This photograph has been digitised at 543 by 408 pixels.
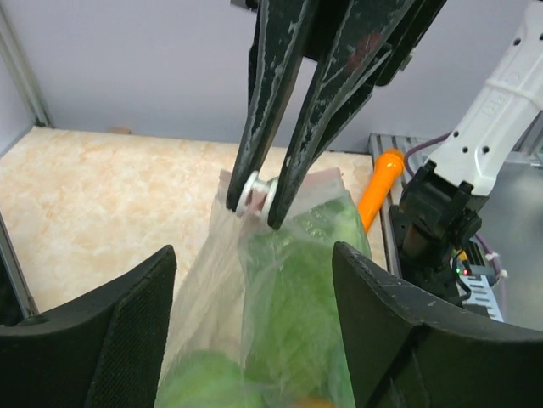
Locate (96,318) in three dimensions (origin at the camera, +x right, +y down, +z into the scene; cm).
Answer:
(-3.7, 2.4, 7.6)

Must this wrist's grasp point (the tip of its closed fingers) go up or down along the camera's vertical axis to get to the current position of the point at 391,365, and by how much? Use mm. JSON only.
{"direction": "down", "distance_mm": 17}

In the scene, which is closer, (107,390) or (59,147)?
(107,390)

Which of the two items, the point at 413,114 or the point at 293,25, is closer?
the point at 293,25

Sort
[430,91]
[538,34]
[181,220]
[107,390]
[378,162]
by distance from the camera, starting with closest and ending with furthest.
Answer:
1. [107,390]
2. [538,34]
3. [181,220]
4. [378,162]
5. [430,91]

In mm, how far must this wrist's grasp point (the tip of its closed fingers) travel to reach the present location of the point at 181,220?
447

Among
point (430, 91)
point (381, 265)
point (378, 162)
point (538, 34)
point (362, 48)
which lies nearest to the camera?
point (362, 48)

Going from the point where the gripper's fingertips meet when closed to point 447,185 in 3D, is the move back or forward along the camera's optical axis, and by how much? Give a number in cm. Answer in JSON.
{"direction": "forward", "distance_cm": 27.4}

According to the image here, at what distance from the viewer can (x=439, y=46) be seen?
64.1 cm

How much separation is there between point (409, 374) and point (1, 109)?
87.6cm

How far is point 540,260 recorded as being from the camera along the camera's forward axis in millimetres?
537

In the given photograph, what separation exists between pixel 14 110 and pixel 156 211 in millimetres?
436

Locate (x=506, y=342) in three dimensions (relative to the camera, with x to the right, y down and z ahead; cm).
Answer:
(2.9, 1.7, 4.6)

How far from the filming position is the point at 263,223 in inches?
4.64

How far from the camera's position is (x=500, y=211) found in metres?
0.611

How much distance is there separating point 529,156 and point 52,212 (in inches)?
34.21

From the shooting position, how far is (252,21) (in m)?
0.643

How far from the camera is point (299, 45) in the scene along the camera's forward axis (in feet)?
0.342

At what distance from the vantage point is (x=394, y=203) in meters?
0.616

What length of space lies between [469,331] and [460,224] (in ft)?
1.302

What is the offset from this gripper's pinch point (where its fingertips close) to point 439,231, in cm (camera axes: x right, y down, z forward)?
(19.7, 1.2, 27.6)

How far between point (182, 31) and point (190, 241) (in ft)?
1.291

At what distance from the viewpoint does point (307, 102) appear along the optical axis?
0.109 m

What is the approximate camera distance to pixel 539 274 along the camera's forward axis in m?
0.518

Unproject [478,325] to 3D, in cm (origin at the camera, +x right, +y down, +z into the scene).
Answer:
(3.9, 2.3, 7.1)

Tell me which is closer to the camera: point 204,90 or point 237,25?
point 237,25
